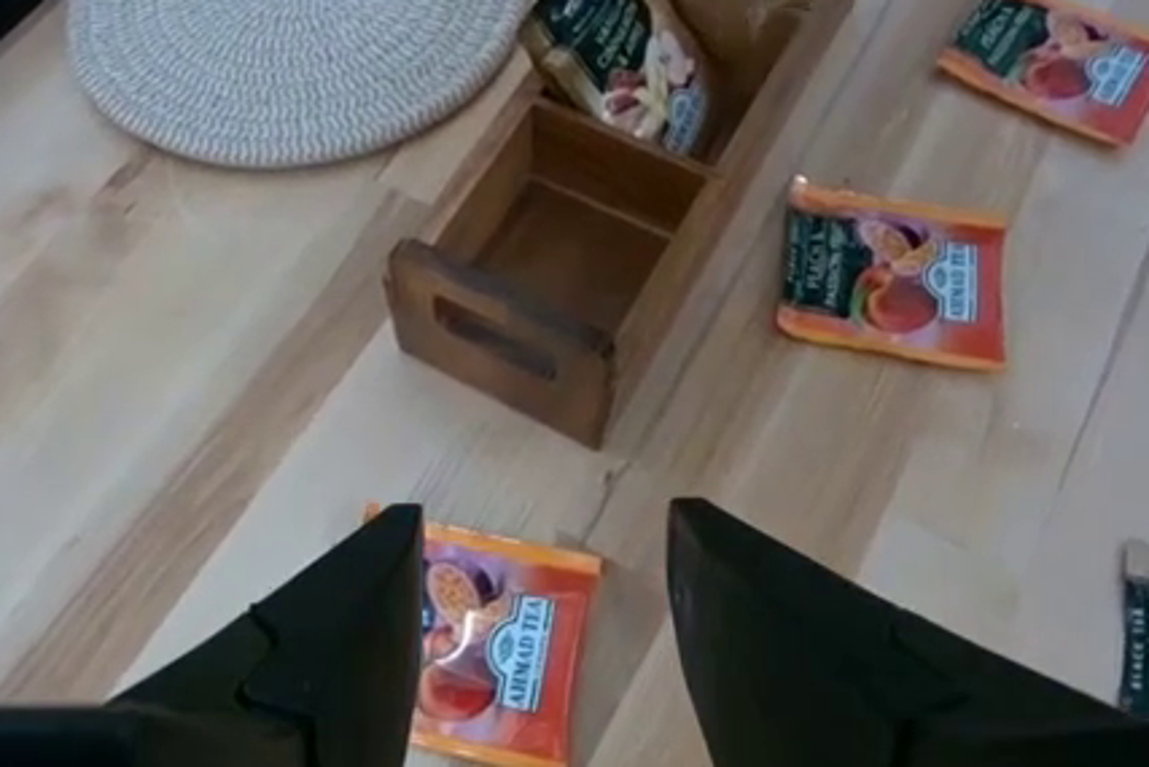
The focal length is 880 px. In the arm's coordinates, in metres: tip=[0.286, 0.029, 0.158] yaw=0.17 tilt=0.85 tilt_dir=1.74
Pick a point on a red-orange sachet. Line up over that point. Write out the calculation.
Red-orange sachet: pixel (499, 663)
Going straight down, the gripper lands at: (510, 728)
Error right in the picture ≈ -0.002 m
Error up in the picture ≈ 0.018 m
Picture right, in the arm's axes = (cos(yaw), sin(yaw)) = (cos(0.17), sin(0.17)) = (0.986, 0.169)
Picture up, in the arm's axes = (-sin(yaw), cos(yaw)) = (-0.169, 0.986)
Move = error right × picture right + error up × picture up = -0.002 × (0.986, 0.169) + 0.018 × (-0.169, 0.986) = (-0.005, 0.017) m
New position = tip + move = (0.286, 0.029) + (-0.005, 0.017) = (0.281, 0.046) m
Length of the move = √((-0.005)² + 0.017²) = 0.018 m
Lined up before the move (within 0.02 m)? 0.018 < 0.02, so yes
